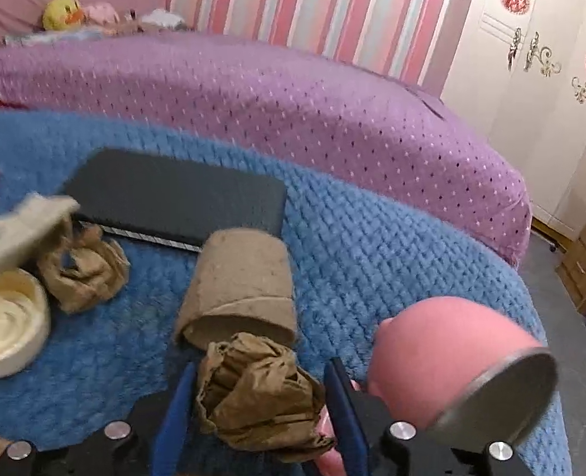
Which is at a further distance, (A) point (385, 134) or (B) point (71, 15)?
(B) point (71, 15)

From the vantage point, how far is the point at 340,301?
0.645 feet

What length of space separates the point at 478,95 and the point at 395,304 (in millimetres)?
2142

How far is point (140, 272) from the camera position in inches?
6.93

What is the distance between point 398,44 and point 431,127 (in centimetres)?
188.3

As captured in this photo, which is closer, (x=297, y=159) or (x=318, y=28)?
(x=297, y=159)

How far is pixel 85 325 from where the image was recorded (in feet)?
0.462

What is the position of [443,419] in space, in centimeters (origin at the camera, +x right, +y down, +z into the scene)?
(4.8, 5.4, 8.8)

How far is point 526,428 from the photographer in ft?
0.368

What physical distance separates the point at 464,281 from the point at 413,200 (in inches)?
24.18

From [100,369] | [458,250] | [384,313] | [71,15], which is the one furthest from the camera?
[71,15]

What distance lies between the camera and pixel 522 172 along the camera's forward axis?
76.73 inches

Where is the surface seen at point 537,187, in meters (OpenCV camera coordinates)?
(1.729, -0.405, 1.961)

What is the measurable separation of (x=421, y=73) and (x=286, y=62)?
161.9 centimetres

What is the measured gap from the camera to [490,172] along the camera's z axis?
2.505 feet

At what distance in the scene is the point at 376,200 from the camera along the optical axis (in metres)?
0.289

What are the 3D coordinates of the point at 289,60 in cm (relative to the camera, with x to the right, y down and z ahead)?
(0.3, -76.2, 133.6)

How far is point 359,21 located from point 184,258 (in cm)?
266.9

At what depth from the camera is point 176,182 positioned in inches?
8.77

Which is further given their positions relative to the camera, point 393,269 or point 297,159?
point 297,159

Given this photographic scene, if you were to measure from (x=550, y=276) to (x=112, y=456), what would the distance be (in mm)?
2175

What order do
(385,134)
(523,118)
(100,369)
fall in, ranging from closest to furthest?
1. (100,369)
2. (385,134)
3. (523,118)

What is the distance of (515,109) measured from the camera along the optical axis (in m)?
1.757
